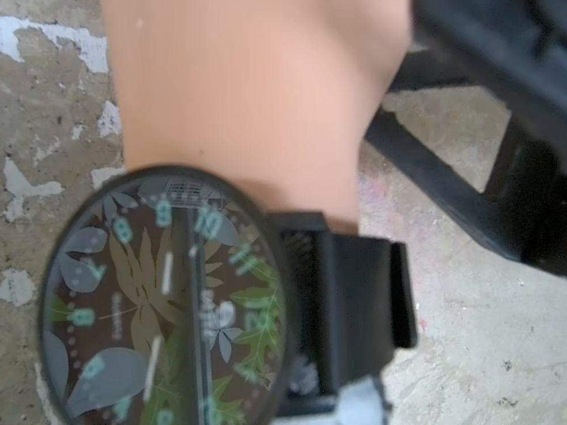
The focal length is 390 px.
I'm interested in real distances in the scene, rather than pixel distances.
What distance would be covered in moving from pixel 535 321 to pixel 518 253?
178 mm

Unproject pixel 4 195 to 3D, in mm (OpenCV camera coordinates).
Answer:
(-107, -6, 141)

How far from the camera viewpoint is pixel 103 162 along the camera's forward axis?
16.0cm

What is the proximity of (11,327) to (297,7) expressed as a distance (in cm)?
14.6

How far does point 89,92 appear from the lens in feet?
0.529

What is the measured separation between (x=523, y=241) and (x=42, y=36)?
0.638 ft

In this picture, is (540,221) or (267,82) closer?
(267,82)

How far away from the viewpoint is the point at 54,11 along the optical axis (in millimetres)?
160

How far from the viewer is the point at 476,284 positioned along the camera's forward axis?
250 mm

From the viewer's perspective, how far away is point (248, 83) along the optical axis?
0.203ft

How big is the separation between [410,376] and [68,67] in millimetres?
223

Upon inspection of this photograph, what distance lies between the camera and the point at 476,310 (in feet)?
0.810

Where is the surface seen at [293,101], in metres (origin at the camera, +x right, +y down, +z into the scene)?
(0.001, -0.016, 0.062)

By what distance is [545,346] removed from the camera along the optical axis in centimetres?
27.3

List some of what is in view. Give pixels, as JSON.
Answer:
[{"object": "watch", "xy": [158, 317]}, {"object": "black strap", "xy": [356, 307]}]

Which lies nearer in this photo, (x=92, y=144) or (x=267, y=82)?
(x=267, y=82)

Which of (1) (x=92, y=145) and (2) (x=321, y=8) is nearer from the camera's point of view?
(2) (x=321, y=8)

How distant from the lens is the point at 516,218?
13.0 cm
